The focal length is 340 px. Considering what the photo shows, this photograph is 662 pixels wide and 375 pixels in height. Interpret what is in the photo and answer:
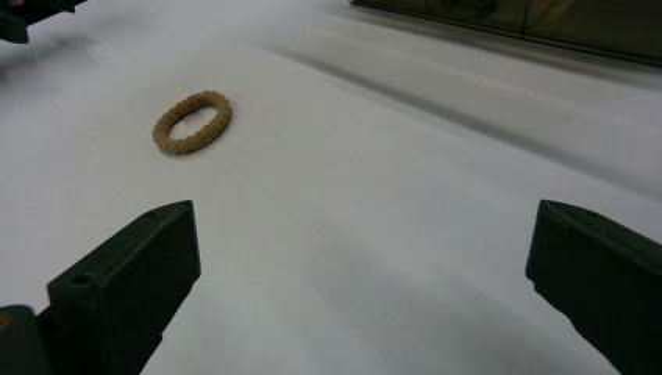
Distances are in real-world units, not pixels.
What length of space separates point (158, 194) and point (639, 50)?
0.275m

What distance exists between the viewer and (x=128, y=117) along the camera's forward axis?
0.849ft

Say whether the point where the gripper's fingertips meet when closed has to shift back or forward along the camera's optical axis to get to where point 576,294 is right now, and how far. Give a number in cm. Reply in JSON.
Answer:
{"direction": "back", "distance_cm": 3.7}

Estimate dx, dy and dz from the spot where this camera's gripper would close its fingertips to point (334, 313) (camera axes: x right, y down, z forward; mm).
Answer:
(-7, 42, 19)

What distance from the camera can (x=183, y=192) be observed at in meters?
0.192

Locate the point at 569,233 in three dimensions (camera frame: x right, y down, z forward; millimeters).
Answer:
(53, 10, 75)

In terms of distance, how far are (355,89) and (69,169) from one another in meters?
0.202

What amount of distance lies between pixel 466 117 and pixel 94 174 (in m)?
0.234

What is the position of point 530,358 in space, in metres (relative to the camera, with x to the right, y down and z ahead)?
(0.064, 0.055, 0.109)

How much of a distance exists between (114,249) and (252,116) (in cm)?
17.1

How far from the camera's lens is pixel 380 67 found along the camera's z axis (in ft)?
0.760

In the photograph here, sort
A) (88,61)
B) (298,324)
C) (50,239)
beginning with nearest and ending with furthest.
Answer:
(298,324), (50,239), (88,61)

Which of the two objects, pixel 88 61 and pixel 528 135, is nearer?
pixel 528 135

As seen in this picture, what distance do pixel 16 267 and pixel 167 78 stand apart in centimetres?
17.5

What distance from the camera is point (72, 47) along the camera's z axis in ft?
1.282

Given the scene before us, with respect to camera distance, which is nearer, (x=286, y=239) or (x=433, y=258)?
(x=433, y=258)

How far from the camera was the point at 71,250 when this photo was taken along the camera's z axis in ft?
0.594

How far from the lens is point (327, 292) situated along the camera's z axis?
0.449ft

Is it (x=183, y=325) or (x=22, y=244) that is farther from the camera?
(x=22, y=244)

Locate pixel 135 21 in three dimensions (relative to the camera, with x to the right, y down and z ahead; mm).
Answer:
(-233, -198, 402)

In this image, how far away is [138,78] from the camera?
0.299 meters

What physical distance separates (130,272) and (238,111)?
18.5 centimetres

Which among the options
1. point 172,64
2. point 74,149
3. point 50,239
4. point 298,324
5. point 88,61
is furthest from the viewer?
point 88,61

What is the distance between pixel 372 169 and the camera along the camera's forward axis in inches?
6.85

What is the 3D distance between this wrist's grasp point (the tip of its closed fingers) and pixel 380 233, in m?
0.041

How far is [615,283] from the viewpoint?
0.217ft

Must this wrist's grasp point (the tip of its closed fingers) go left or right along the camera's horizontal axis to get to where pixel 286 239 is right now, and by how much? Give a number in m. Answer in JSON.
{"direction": "left", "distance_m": 0.029}
